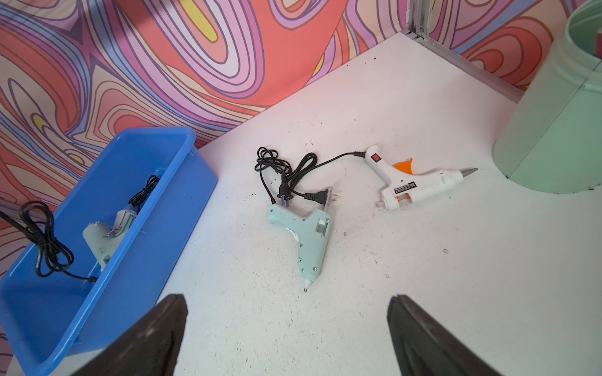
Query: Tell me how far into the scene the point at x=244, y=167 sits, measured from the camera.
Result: Around 49.7 cm
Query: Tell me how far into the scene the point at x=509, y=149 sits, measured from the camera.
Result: Around 27.0 cm
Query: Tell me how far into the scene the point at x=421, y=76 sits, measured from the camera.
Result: Around 42.7 cm
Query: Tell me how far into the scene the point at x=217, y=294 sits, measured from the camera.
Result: Around 36.3 cm
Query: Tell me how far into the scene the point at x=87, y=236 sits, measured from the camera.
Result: Around 44.1 cm
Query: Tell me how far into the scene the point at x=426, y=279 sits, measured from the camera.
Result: Around 26.5 cm
